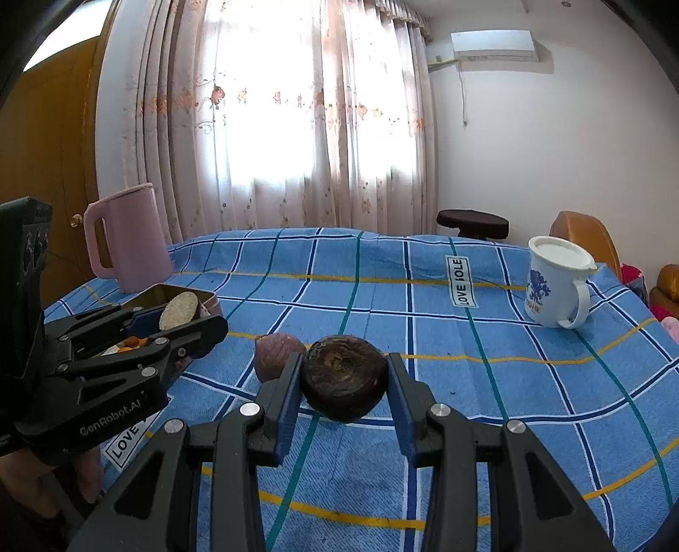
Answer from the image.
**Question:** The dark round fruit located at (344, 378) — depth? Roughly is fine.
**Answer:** Somewhere near 102 mm.

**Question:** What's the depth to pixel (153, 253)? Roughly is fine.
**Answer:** About 429 mm from the camera.

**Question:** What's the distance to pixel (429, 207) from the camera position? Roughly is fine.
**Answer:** Pixel (429, 207) sits about 2223 mm away.

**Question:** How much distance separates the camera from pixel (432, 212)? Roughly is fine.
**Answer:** Around 2246 mm.

